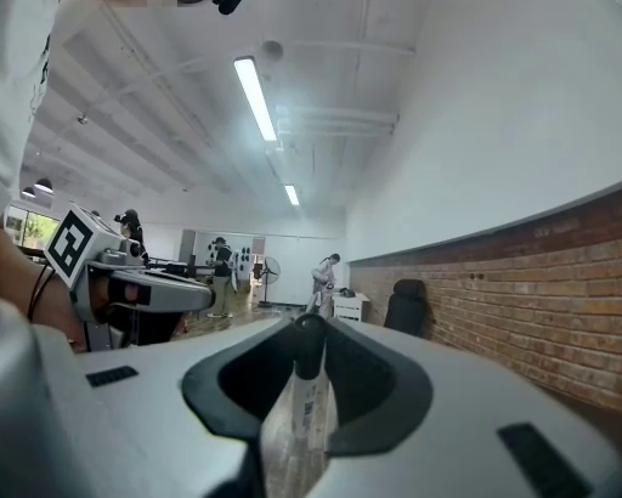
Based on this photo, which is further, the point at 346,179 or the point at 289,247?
the point at 289,247

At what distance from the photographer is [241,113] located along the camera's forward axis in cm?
226.3

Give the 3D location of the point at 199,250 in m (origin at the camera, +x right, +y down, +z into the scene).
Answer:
(-3.740, 0.115, 5.627)

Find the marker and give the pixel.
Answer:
(301, 411)

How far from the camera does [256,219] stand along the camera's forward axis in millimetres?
5245

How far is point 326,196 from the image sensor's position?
4.72 meters

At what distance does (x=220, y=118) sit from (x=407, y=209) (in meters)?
3.02

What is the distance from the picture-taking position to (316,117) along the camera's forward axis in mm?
1677

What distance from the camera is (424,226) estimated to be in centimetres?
124.5

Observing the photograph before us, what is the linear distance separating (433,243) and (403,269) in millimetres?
796

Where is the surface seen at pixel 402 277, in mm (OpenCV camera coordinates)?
(1000, 324, 1890)

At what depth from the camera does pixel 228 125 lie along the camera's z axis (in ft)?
8.25

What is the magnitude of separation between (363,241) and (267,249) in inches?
119.38

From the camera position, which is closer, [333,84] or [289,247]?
[333,84]

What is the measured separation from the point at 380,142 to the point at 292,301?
444.1 centimetres

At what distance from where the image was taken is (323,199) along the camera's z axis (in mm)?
4938

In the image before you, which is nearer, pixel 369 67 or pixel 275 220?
pixel 369 67

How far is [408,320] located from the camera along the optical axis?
1.41 meters
